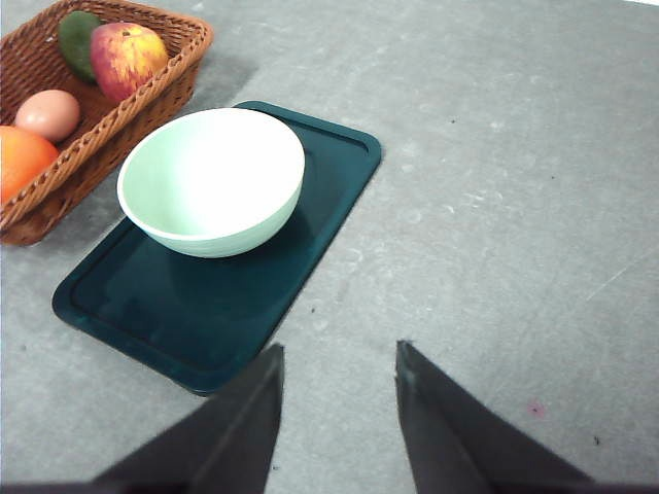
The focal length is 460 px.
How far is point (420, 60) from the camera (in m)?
0.515
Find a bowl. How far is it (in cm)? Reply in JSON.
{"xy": [213, 180], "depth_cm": 38.7}
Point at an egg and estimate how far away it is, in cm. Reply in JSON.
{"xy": [47, 114], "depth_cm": 41.3}
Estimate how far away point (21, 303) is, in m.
0.353
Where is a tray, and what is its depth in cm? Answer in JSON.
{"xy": [207, 310], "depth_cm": 33.9}
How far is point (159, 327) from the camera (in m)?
0.332
